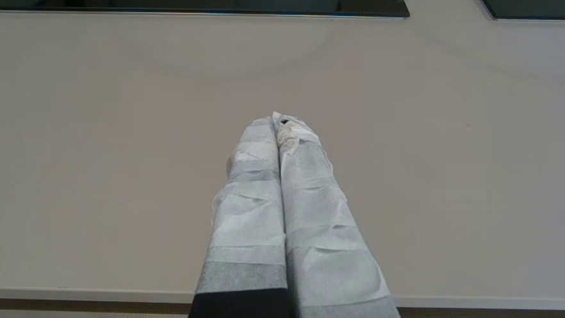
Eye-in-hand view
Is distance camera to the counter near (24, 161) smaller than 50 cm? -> yes
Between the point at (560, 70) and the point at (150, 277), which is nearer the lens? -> the point at (150, 277)
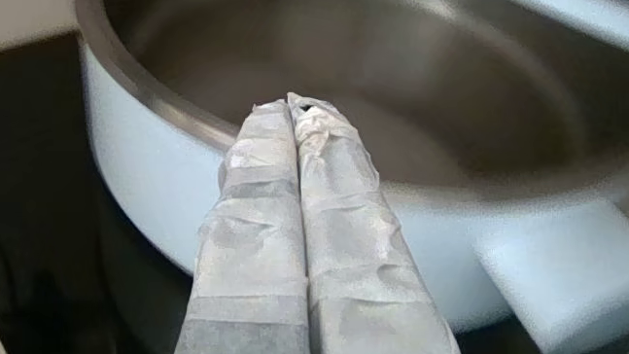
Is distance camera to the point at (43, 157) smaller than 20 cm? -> no
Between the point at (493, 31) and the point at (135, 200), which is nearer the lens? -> the point at (135, 200)
